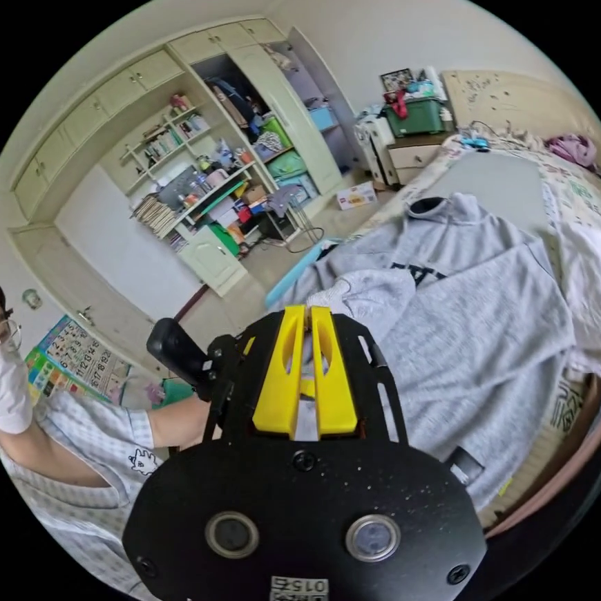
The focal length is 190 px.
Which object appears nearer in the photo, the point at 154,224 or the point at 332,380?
the point at 332,380

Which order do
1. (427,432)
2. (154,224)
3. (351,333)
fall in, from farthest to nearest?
1. (154,224)
2. (427,432)
3. (351,333)

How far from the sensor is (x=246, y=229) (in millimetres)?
2497

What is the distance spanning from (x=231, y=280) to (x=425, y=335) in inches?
89.39

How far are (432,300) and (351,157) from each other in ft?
10.185

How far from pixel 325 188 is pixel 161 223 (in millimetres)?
2042

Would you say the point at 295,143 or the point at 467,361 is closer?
the point at 467,361

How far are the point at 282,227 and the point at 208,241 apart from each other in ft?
2.764

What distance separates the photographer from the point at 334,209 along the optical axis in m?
2.274

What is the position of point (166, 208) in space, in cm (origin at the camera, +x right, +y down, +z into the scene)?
(-138.6, -96.8, 162.7)

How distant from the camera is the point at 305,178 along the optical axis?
225.0 centimetres

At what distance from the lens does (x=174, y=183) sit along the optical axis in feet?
5.868

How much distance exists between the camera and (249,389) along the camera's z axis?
0.225ft

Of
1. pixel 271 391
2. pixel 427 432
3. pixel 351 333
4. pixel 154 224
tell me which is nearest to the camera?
pixel 271 391

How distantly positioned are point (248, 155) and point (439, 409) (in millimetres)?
2509

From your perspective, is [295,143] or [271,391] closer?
[271,391]

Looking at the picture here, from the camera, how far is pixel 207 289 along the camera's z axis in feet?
8.771

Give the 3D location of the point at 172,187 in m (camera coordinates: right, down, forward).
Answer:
(-1.504, -1.335, 1.789)

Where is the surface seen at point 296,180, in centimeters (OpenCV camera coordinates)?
(-6.6, -151.0, 220.5)

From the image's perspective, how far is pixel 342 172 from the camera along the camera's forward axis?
2593 mm

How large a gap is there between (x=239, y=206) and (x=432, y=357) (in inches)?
102.30

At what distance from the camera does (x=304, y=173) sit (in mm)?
2201

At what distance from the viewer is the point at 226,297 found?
222.3 centimetres
